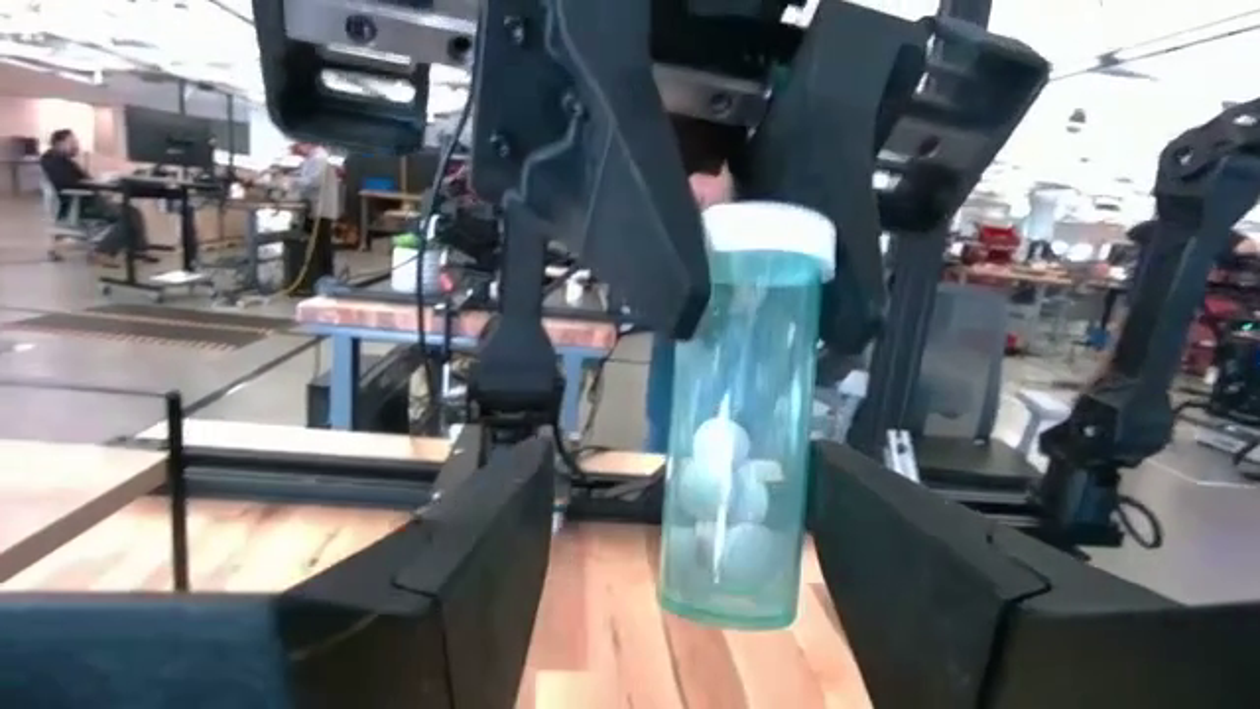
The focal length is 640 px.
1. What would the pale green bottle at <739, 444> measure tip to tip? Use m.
I make the pale green bottle at <739, 444> about 0.067 m.
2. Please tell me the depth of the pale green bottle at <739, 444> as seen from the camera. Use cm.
That's 9.9 cm.
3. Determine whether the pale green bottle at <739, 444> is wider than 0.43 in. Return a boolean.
True
